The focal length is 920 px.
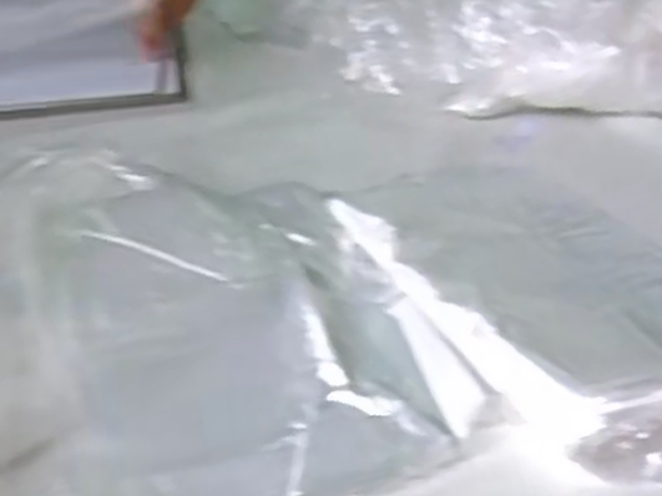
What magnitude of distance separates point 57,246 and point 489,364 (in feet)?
0.938

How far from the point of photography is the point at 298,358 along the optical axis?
51.8cm

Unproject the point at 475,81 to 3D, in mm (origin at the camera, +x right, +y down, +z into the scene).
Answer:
(133, -153, 834)

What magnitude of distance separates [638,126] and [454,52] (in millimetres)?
183

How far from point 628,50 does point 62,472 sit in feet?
1.892

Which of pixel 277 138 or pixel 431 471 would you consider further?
pixel 277 138

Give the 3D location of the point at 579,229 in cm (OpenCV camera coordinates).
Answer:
(17.6, -1.3, 63.6)

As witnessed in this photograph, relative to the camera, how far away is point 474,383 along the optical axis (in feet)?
1.541

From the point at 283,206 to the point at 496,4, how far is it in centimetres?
30.2

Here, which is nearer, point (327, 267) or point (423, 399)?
point (423, 399)

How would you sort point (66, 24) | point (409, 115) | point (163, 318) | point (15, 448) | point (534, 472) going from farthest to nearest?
1. point (66, 24)
2. point (409, 115)
3. point (163, 318)
4. point (15, 448)
5. point (534, 472)

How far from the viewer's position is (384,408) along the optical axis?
0.477 meters

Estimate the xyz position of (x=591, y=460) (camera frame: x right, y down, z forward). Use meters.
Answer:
(0.119, 0.098, 0.411)

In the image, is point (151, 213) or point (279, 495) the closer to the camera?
point (279, 495)

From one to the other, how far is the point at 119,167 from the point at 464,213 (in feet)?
0.830

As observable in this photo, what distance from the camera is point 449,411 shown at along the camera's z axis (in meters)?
0.464

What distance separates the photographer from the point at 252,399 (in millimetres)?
493

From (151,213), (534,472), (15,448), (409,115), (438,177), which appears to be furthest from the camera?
(409,115)

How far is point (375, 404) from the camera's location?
48.0 cm

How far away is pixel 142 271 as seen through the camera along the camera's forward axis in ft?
1.925

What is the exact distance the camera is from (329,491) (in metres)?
0.433

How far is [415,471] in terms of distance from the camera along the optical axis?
1.434 feet

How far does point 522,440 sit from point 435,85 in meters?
0.480
